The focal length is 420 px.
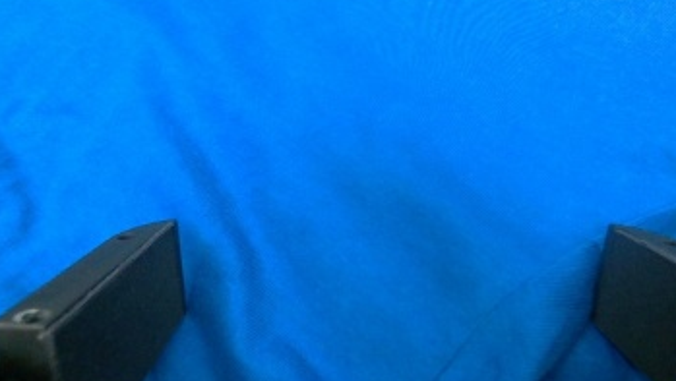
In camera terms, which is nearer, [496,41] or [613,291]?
[613,291]

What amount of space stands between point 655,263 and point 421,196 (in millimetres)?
45

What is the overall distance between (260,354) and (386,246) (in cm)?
3.4

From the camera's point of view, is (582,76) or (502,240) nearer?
(502,240)

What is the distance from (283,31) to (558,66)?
0.269ft

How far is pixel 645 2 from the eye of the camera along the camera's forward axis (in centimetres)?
13.5

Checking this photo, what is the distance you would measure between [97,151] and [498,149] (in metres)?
0.099

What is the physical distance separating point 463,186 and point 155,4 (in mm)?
117

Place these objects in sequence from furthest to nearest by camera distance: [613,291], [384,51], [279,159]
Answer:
[384,51] → [279,159] → [613,291]

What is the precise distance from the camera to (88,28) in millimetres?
135

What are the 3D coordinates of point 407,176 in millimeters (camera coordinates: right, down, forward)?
(16, -3, 98)

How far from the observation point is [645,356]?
7.0 cm

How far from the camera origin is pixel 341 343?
3.33 inches

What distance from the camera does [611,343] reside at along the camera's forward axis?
0.081 meters

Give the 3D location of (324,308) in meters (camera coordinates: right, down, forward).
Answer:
(-0.003, 0.025, 0.087)

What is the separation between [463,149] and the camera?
0.100m

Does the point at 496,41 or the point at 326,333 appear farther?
the point at 496,41

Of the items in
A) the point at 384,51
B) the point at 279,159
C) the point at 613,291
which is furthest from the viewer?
the point at 384,51

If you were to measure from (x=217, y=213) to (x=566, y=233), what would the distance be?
7.7 centimetres

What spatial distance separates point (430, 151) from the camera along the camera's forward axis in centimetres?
10.0

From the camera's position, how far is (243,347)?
0.084 meters

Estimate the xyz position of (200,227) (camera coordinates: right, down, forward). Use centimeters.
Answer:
(-3.1, 0.8, 9.5)

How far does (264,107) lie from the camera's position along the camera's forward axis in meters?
0.112
